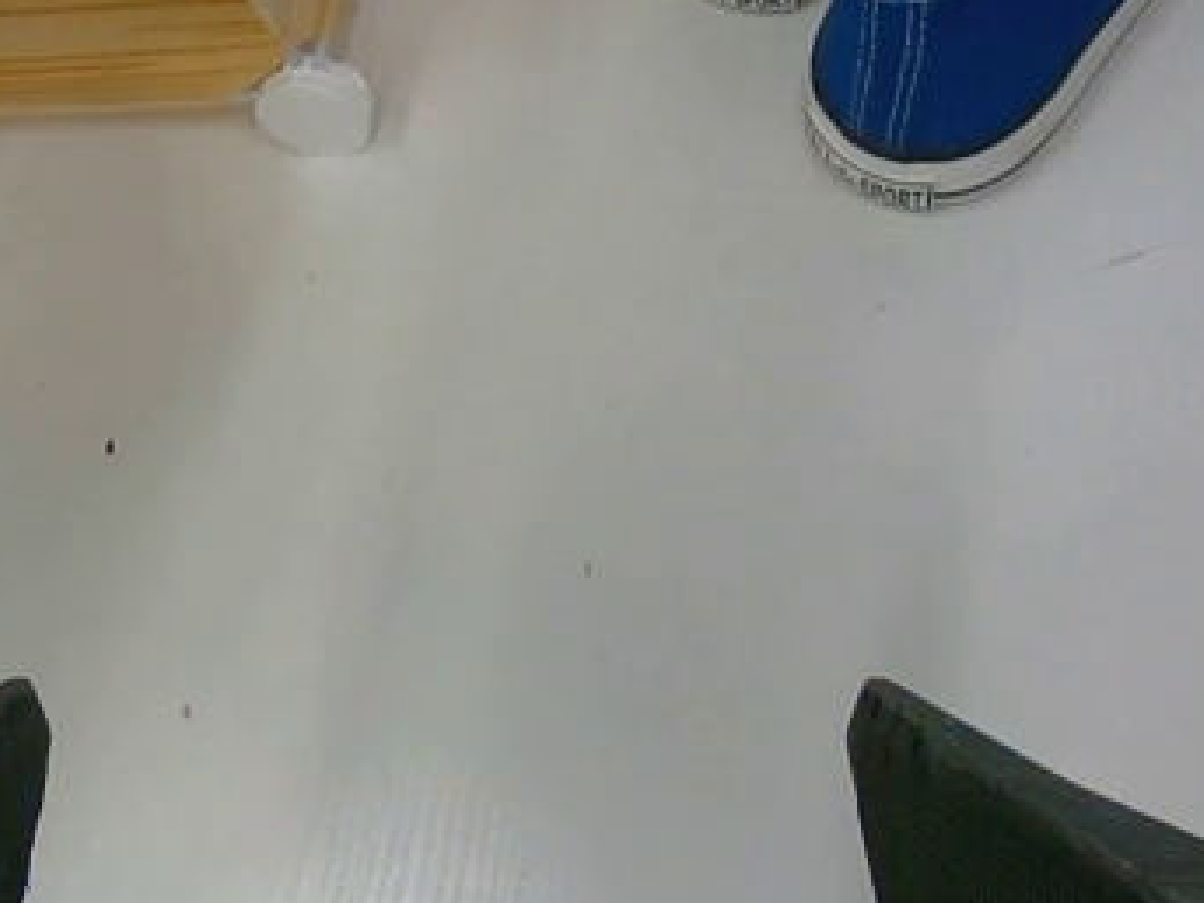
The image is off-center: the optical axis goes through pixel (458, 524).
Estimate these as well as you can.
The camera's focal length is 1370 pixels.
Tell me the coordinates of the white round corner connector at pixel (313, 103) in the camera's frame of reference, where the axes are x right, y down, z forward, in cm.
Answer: (-4.4, -12.8, 41.5)
